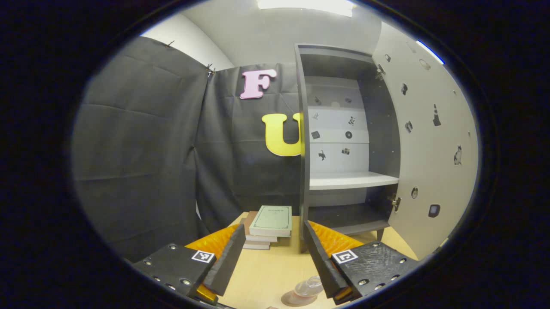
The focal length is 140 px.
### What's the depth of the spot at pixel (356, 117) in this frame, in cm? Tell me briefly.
From the lens, the spot at pixel (356, 117) is about 63.9 cm away.

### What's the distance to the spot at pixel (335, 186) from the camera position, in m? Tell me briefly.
From the viewpoint of this photo, the spot at pixel (335, 186) is 0.388 m away.

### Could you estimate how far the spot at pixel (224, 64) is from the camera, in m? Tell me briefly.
The depth of the spot at pixel (224, 64) is 1.849 m.

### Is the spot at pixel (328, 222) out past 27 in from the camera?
nope

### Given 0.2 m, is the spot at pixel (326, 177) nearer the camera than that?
nope

